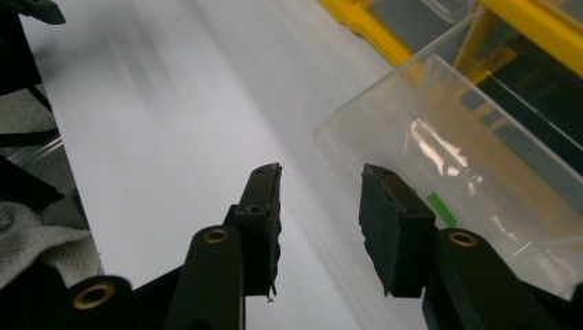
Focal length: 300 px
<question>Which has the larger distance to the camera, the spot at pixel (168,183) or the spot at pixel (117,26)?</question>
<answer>The spot at pixel (117,26)</answer>
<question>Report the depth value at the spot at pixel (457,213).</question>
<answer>21.9 cm</answer>
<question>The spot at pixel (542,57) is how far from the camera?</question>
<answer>23.0 cm</answer>
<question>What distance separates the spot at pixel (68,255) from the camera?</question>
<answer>33.4 cm</answer>
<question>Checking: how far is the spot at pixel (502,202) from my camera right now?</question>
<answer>21.6 cm</answer>
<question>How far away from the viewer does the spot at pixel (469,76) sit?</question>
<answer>22.7 cm</answer>
